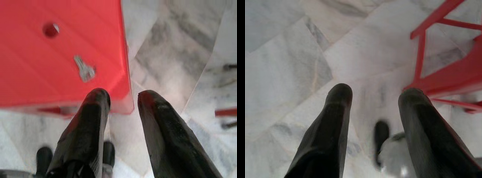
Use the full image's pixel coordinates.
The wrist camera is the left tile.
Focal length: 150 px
Seen from the camera, the key near x=84, y=69 lies at a depth of 0.260 m.
The point at x=226, y=102 lies at a distance from the key near x=84, y=69 of about 0.703 m.
The point at x=233, y=171 lies at roughly 0.637 m from the camera.
In the comparison between the point at x=62, y=85 and the point at x=226, y=102, the closer to the camera is the point at x=62, y=85.
The vector from the point at x=137, y=135 to the point at x=171, y=33 has a length of 0.518 m.
